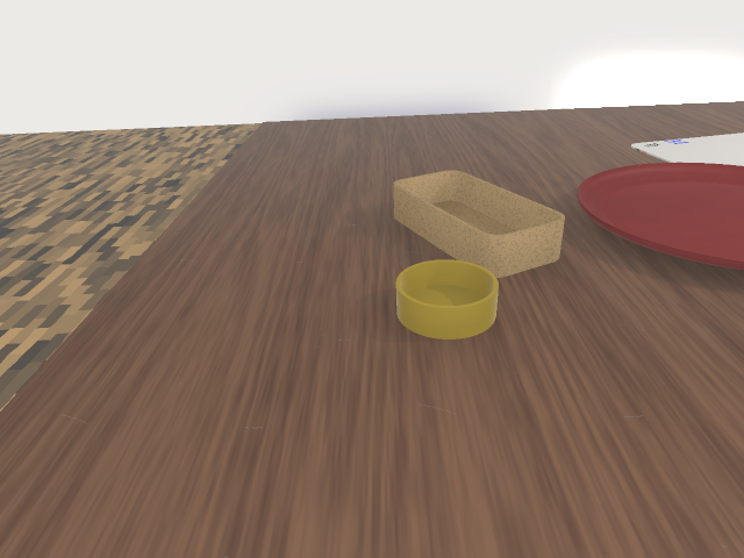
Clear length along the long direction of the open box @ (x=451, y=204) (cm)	15 cm
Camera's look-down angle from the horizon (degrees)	28 degrees
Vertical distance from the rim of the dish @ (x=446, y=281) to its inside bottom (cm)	2 cm
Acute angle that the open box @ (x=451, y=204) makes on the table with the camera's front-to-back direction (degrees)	25 degrees
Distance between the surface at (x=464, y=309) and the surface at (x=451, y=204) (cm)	22 cm
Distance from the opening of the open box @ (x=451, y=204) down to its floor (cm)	3 cm
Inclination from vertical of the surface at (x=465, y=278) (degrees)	0 degrees
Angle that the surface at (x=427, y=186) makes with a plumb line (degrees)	0 degrees
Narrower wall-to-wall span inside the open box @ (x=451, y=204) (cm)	7 cm
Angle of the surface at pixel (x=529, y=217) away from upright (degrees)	0 degrees
